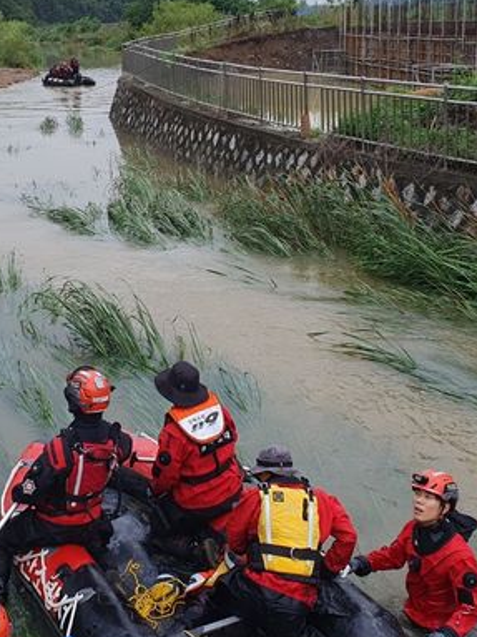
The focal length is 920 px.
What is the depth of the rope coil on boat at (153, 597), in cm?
471.1
